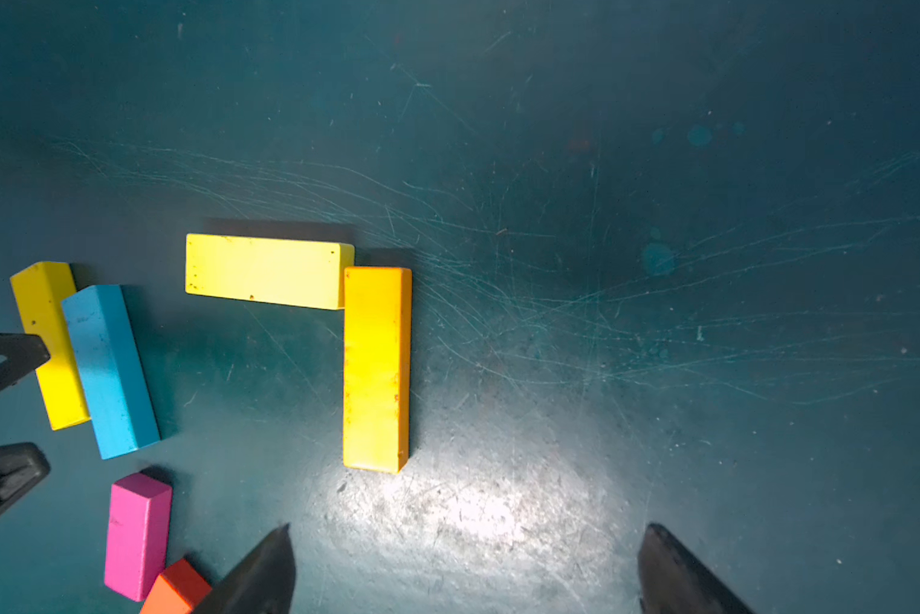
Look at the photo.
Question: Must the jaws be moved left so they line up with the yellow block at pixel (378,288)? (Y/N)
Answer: Y

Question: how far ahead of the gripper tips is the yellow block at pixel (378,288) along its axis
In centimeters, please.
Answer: 11.0

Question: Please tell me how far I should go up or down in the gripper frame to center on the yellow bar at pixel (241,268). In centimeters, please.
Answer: 2.5 up

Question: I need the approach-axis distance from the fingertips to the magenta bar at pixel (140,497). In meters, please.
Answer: 0.102

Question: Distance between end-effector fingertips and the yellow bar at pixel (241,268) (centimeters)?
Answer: 17.1

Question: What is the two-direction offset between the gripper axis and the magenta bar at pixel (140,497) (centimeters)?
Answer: 17.9 to the left, 9.1 down

